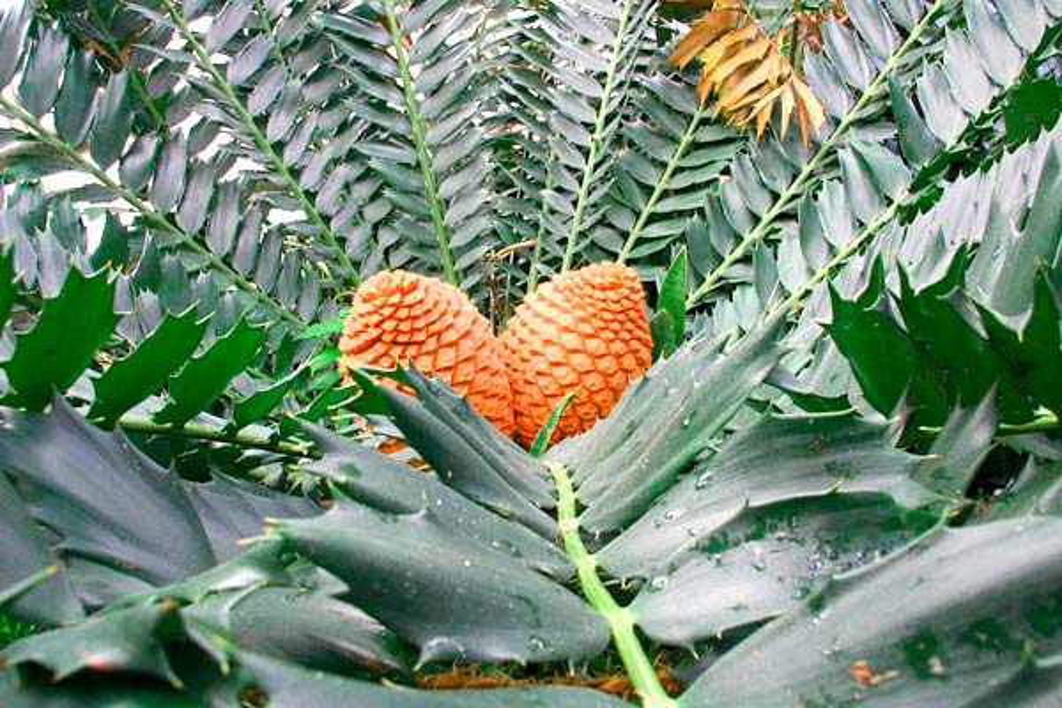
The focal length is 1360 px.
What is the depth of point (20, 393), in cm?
132.3
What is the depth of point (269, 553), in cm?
109.3
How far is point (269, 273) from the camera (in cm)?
230.5
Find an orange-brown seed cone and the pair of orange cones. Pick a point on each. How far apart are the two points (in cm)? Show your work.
Orange-brown seed cone: pixel (576, 347), depth ≈ 196.5 cm
Pair of orange cones: pixel (523, 354), depth ≈ 199.9 cm
Offset across the image ≈ 7.8 cm
Depth offset = 199.9 − 196.5 = 3.4 cm
Straight-line distance = √(offset across the image² + depth offset²) = √(7.8² + 3.4²) = 8.5 cm
